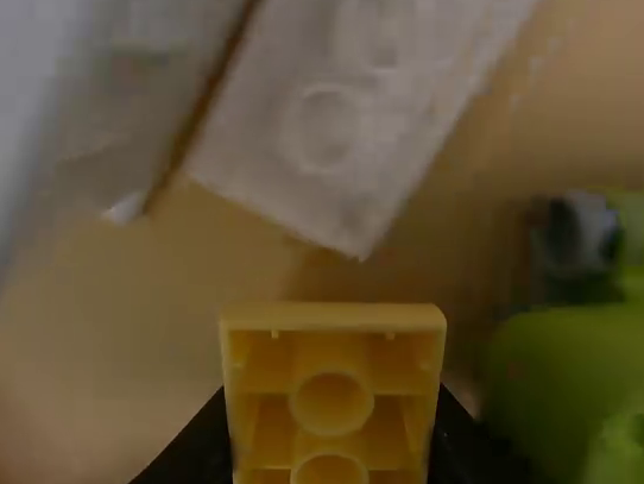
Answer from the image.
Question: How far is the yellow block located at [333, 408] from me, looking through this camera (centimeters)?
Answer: Its depth is about 7.5 cm.

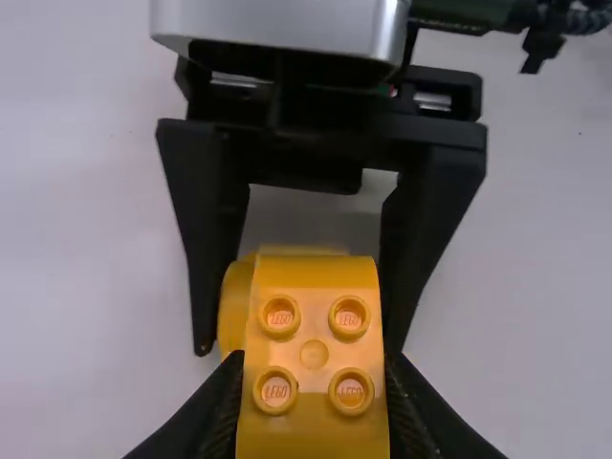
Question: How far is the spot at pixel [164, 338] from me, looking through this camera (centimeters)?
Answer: Its depth is about 15.0 cm.

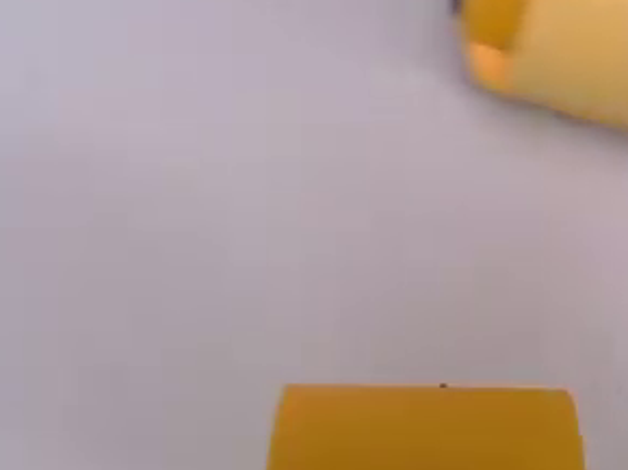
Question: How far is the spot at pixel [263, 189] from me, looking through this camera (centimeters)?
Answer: Its depth is about 17.4 cm.

